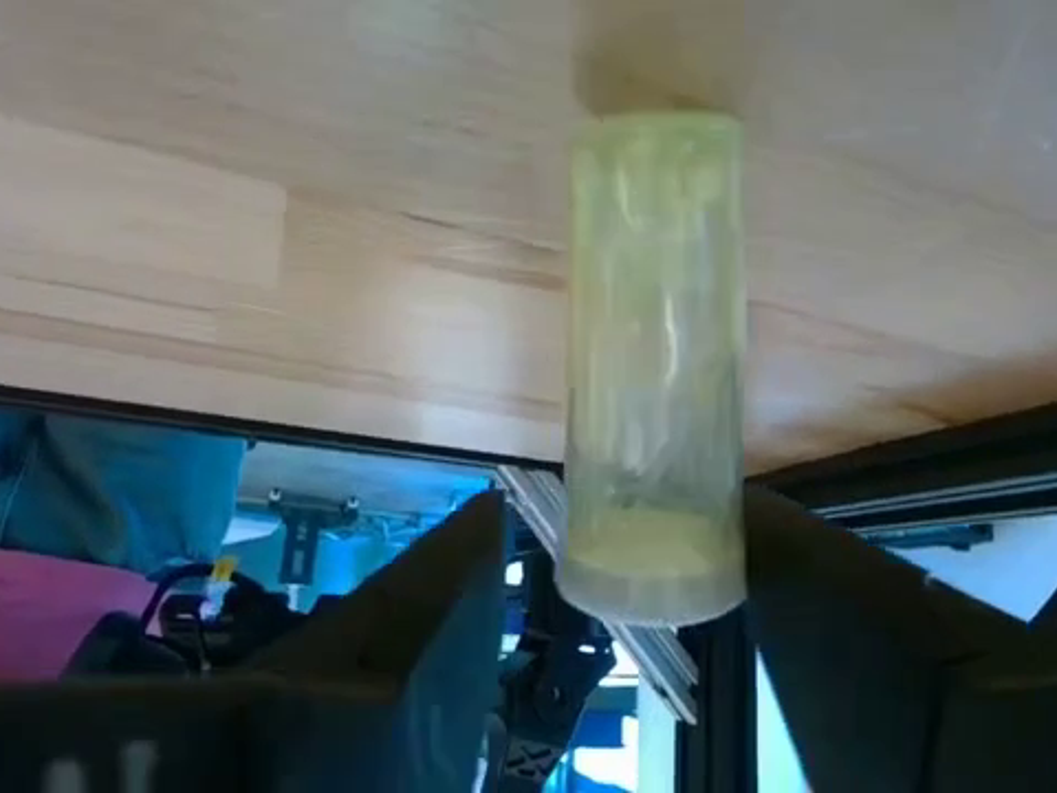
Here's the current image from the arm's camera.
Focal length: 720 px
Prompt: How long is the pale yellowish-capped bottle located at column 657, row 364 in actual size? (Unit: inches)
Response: 2.6

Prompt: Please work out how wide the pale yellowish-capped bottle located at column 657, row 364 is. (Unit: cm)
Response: 2.4

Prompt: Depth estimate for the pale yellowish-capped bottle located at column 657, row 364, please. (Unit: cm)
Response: 9.3

